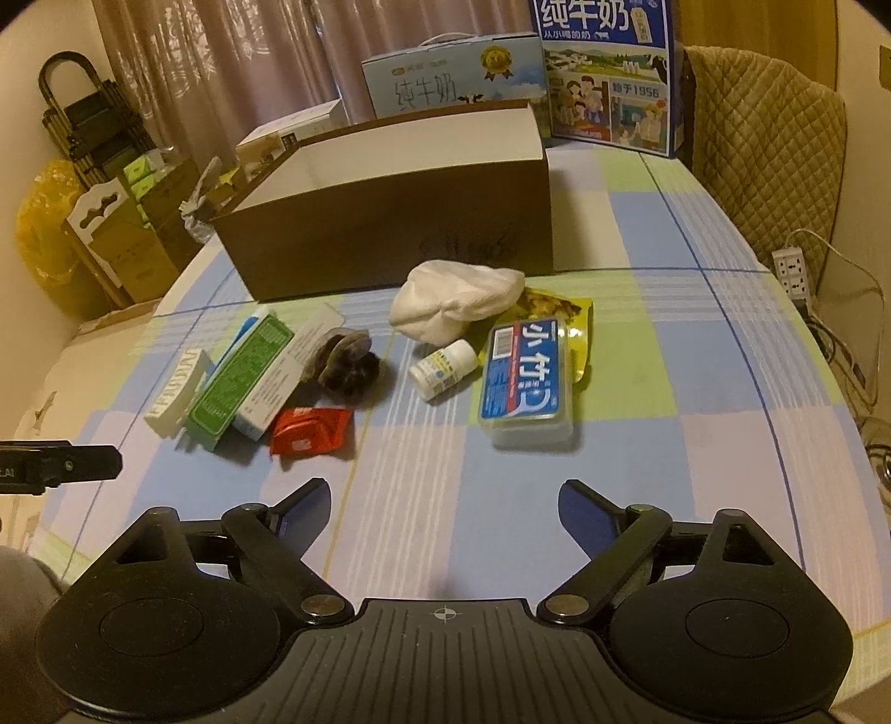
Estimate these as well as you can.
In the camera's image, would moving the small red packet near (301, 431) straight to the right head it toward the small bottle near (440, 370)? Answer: yes
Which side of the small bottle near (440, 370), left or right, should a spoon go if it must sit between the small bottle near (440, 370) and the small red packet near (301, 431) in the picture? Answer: left
